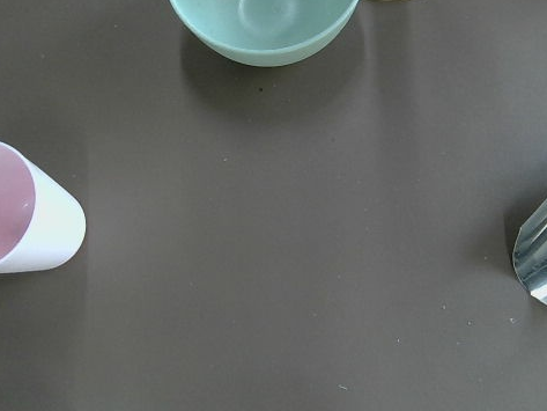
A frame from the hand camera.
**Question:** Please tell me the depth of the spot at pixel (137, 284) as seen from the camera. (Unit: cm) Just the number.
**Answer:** 37.4

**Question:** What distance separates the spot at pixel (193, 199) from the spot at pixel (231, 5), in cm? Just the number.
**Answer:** 14.6

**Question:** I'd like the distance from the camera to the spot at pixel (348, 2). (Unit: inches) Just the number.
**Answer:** 13.7

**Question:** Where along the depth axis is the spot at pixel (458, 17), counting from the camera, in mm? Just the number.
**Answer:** 390

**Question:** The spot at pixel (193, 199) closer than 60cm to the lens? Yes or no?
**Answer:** Yes

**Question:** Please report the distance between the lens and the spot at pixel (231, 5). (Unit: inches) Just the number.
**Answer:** 15.7

